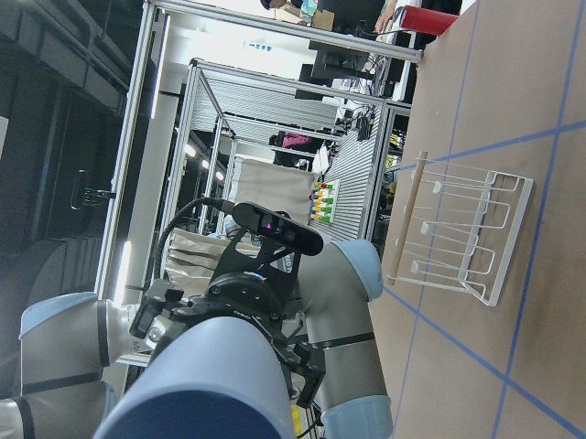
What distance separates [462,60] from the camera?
1077 mm

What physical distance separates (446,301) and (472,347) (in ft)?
0.503

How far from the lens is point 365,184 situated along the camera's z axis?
2110 millimetres

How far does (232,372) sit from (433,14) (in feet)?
4.460

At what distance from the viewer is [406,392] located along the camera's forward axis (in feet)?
3.483

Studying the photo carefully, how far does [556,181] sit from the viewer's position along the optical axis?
635 mm

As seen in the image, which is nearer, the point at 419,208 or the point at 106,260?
the point at 419,208

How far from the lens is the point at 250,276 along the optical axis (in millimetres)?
375

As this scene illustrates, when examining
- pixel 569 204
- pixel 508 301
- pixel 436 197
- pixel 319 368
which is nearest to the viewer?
pixel 319 368

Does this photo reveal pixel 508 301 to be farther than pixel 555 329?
Yes

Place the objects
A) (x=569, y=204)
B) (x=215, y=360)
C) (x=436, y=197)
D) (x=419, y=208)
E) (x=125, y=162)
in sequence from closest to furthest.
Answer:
(x=215, y=360) → (x=569, y=204) → (x=436, y=197) → (x=419, y=208) → (x=125, y=162)

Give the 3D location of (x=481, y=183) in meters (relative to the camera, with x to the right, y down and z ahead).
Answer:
(0.376, -0.070, 0.846)

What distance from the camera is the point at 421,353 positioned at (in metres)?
1.009

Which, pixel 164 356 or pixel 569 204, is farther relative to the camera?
pixel 569 204

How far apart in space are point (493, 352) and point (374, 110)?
1.690m

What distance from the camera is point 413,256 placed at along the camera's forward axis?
115.3 cm

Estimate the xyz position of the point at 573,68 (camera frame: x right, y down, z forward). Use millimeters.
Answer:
(427, -229, 641)

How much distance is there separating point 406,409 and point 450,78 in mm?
867

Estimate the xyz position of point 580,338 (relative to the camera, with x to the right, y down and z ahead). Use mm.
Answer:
(366, 154, 536)

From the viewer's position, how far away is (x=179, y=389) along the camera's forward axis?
6.31 inches

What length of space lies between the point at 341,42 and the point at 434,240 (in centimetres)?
74.7

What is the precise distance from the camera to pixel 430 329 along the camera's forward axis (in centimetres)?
98.1

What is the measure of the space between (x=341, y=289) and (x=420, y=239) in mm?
731
